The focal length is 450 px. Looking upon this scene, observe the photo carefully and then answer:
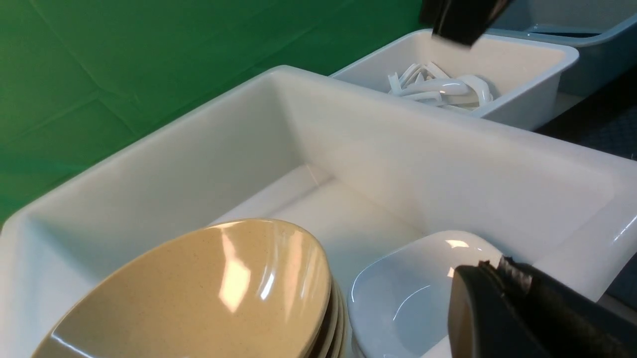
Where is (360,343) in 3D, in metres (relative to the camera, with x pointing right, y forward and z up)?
(0.030, 0.338, -0.120)

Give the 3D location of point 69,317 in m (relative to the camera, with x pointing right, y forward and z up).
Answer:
(-0.197, 0.355, -0.105)

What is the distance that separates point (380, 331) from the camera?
0.350 m

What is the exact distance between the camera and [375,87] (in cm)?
71.9

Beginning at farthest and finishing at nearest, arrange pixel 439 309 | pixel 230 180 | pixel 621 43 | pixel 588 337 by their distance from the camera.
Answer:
1. pixel 230 180
2. pixel 621 43
3. pixel 439 309
4. pixel 588 337

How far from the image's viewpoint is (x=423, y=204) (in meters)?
0.449

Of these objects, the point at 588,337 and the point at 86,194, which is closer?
the point at 588,337

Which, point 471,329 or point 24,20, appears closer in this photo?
point 471,329

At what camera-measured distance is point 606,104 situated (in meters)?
0.544

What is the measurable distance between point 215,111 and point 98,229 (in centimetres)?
21.4

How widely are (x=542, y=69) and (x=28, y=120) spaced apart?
2.037 ft

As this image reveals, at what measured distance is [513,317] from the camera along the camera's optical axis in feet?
0.297

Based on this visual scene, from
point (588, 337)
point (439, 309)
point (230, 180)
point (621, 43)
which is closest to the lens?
point (588, 337)

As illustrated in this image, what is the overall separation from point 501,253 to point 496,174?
6.7 cm

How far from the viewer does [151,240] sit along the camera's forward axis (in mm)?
617

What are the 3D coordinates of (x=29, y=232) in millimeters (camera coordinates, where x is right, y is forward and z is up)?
(-341, 529, -56)

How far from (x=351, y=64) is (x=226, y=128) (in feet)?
0.770

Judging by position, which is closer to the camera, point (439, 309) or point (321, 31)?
point (439, 309)

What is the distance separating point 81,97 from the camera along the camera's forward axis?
0.569 metres

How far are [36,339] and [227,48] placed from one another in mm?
425

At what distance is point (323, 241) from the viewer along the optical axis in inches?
20.79

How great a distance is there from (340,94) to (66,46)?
1.106ft

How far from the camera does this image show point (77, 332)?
35.2 centimetres
